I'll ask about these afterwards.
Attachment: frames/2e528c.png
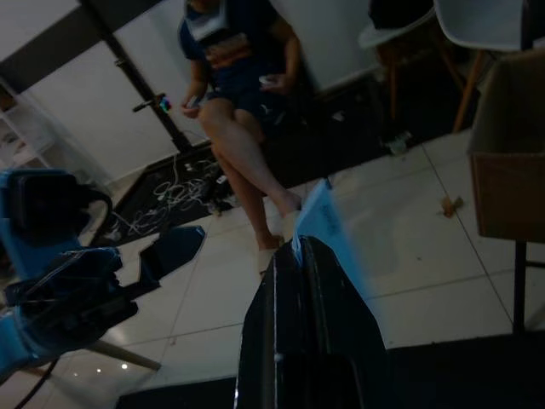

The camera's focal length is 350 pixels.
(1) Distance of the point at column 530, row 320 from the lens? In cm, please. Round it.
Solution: 80 centimetres
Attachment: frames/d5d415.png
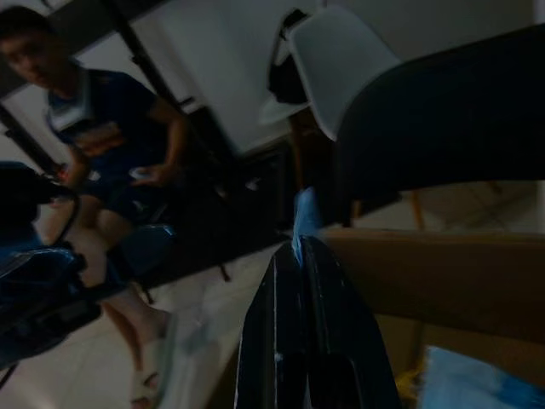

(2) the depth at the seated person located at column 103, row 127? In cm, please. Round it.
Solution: 118 centimetres
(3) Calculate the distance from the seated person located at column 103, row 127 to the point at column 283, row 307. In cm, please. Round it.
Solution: 127 centimetres
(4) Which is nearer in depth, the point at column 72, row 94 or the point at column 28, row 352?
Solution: The point at column 28, row 352
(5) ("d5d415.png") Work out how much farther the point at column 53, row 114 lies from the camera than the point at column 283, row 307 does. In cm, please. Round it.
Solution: 108 centimetres
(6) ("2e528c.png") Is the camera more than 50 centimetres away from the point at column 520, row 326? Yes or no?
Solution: Yes
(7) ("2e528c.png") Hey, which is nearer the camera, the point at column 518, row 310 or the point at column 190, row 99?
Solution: The point at column 518, row 310
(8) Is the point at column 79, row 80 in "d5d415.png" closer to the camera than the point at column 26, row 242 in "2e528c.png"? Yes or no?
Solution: No
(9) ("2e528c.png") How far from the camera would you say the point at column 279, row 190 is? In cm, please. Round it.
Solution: 114 centimetres
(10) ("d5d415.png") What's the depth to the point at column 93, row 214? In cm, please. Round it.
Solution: 105 centimetres
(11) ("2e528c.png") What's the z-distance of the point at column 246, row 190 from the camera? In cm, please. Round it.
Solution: 126 centimetres
